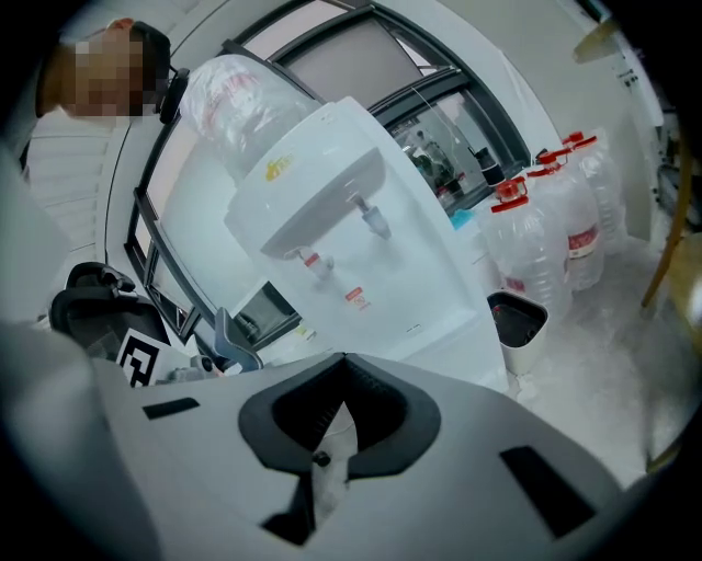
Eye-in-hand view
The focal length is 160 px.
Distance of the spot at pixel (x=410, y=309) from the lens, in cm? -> 29.9
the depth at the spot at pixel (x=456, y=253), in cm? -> 23.1
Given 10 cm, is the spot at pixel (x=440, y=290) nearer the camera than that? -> no
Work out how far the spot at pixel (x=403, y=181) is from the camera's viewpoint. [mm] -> 209
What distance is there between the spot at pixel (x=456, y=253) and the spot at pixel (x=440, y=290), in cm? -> 8.0
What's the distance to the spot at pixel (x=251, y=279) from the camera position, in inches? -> 44.0
